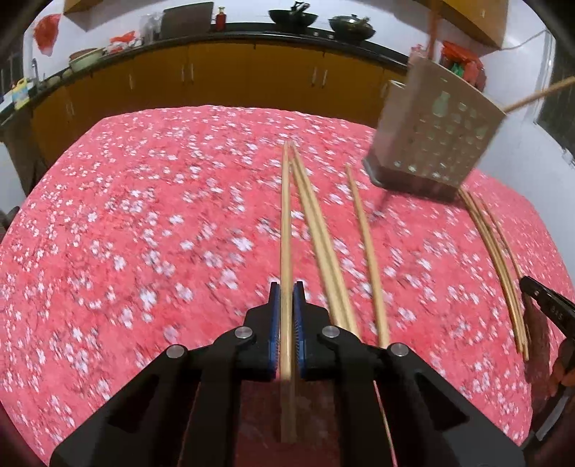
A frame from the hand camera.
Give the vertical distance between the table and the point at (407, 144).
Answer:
~55 mm.
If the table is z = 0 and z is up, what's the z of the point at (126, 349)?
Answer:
~0 mm.
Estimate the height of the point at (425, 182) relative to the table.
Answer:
~17 mm.
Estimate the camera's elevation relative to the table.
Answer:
~124 mm.
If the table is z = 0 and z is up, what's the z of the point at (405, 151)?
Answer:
~47 mm.
